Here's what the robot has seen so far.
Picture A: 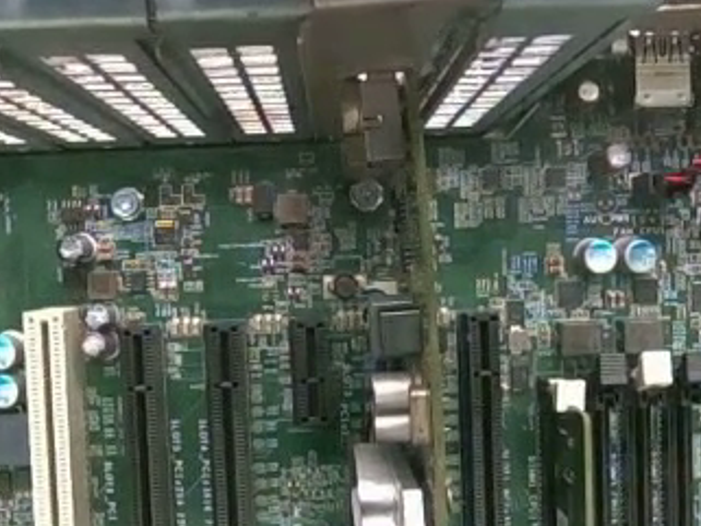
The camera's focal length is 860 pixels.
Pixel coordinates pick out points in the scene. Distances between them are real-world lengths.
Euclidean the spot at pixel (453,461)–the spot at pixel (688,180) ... 87 millimetres.
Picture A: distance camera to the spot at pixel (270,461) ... 213 millimetres.
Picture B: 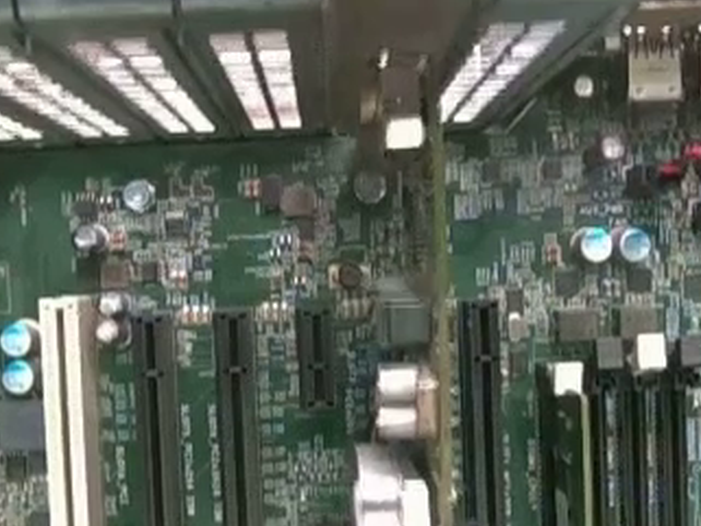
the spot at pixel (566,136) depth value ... 223 millimetres.
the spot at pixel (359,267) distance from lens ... 221 millimetres.
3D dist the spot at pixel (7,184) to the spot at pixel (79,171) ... 19 millimetres.
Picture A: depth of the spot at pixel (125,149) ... 213 millimetres.
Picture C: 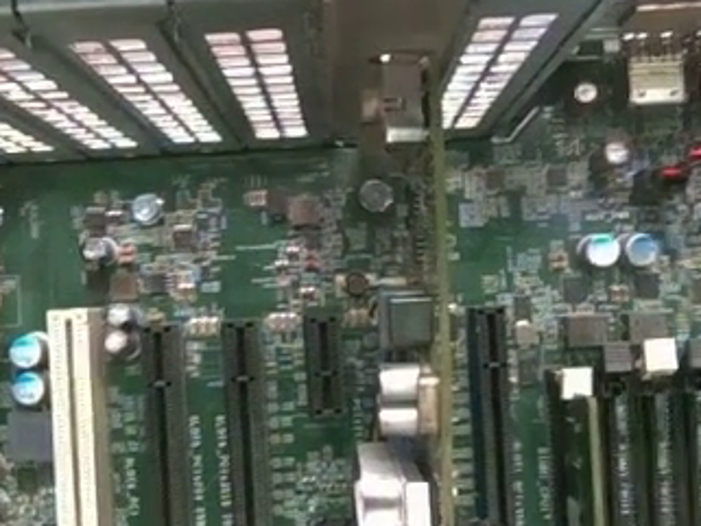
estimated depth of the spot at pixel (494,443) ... 216 millimetres.
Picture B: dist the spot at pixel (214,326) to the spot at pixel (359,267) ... 39 millimetres.
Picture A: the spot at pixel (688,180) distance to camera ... 192 millimetres.
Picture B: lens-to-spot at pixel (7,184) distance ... 220 millimetres.
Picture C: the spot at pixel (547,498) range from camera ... 218 millimetres.
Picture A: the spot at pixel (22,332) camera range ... 212 millimetres.
